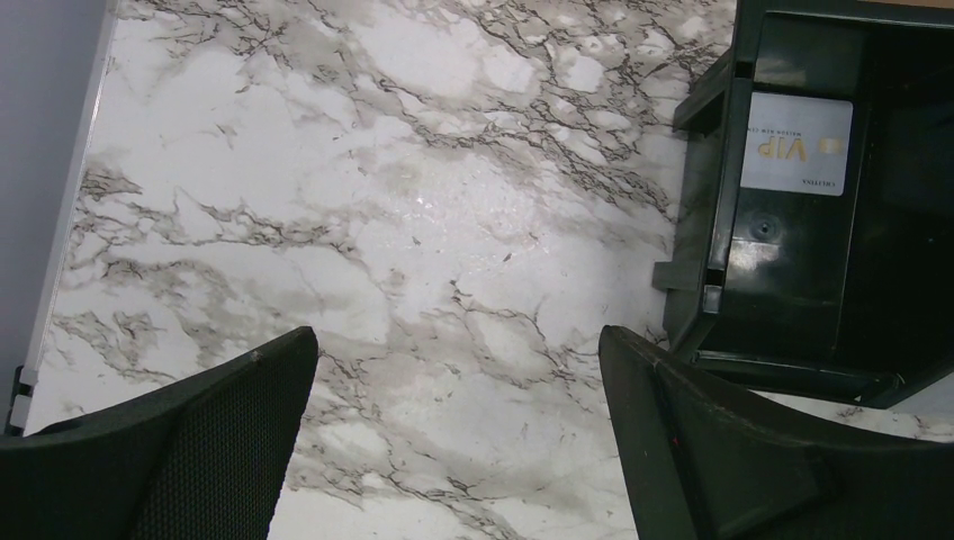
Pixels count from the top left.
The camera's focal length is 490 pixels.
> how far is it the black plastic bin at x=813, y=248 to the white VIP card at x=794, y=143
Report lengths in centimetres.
6.1
